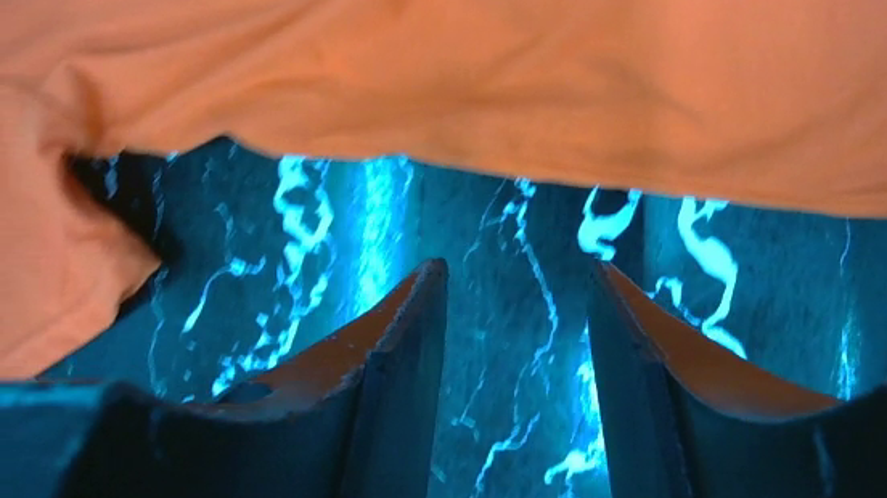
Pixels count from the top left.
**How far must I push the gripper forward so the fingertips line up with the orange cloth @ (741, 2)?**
approximately 129 millimeters

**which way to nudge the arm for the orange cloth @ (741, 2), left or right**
right

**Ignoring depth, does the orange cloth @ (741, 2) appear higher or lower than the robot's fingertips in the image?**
higher

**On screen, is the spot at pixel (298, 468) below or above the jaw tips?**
below

